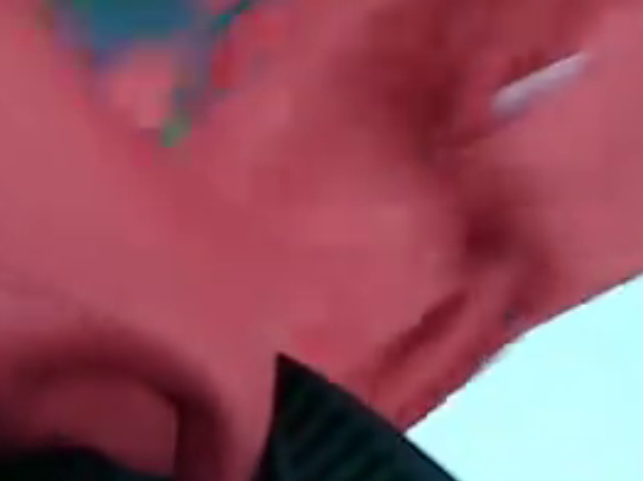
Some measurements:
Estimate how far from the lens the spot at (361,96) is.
0.191 m

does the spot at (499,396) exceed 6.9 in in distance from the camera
Yes

